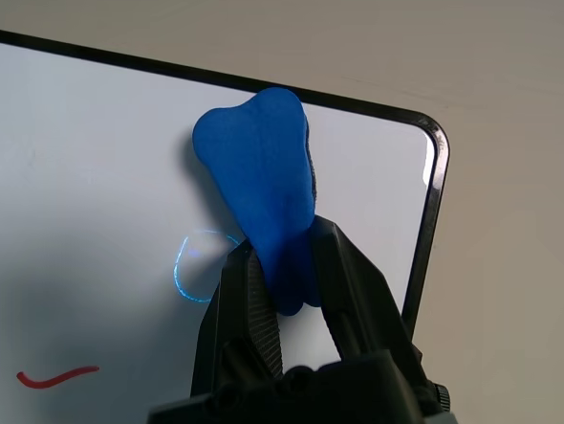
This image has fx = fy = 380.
Prompt: What is the distance between the camera and the eraser at (260, 188)?
Response: About 0.133 metres from the camera.

Prompt: Could you work out the distance between the eraser at (260, 188) and pixel (292, 250)?
Response: approx 0.025 metres

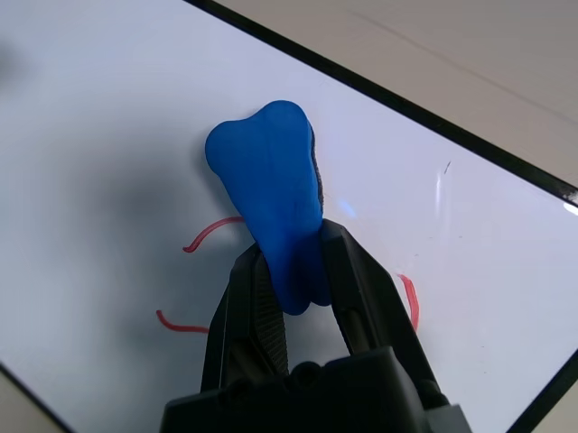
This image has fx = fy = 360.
Prompt: What is the distance between the camera and the eraser at (270, 203)?
Response: About 0.126 metres from the camera.

Prompt: Could you work out the distance between the eraser at (270, 203) and pixel (302, 170)?
Response: approx 0.017 metres

